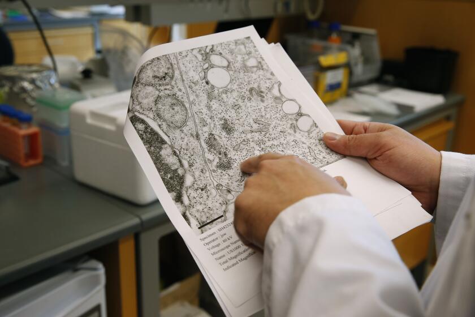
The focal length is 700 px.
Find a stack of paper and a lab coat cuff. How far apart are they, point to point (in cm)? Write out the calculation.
Stack of paper: pixel (412, 98), depth ≈ 208.4 cm
Lab coat cuff: pixel (307, 211), depth ≈ 84.6 cm
Gap across the image ≈ 50.2 cm
Depth gap = 208.4 - 84.6 = 123.8 cm
Total distance = √(gap across the image² + depth gap²) = √(50.2² + 123.8²) = 133.6 cm
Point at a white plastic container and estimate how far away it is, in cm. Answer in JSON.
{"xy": [106, 149], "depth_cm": 134.1}
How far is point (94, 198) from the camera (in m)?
1.35
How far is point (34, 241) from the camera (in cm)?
117.9
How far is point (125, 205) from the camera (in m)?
1.33
